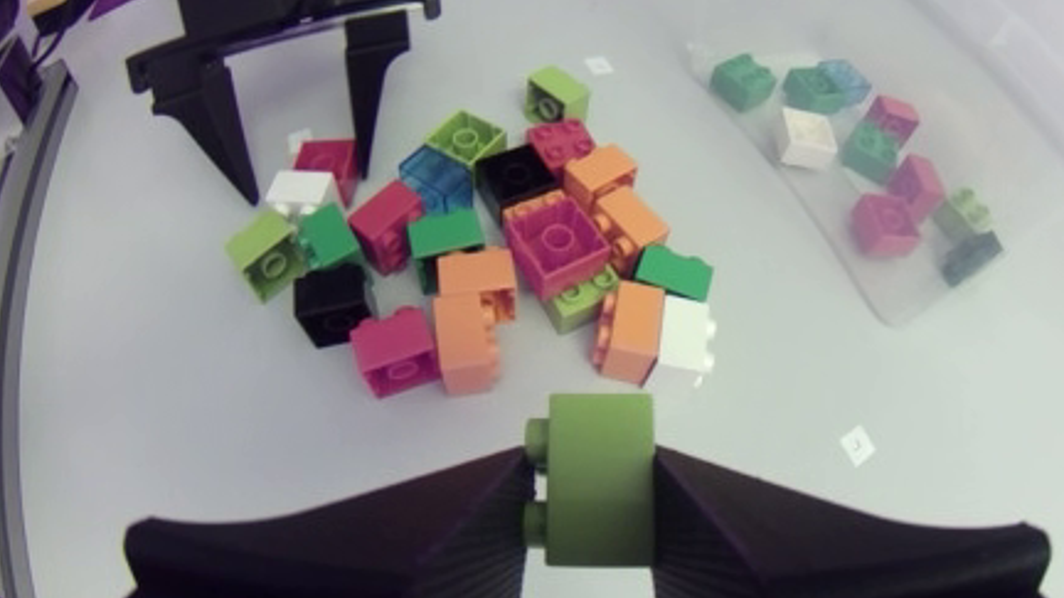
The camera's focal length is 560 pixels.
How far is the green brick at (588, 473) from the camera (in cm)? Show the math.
Physical size ≈ 3.1 cm
Endpoints: (588, 394), (588, 567)
Size in pixels = 567 − 394 = 173 px
Depth = focal length × physical size / size in pixels = 560 × 3.1 / 173 = 10.0 cm
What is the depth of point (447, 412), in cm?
22.8
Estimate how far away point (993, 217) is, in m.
0.184
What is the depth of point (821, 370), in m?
0.260
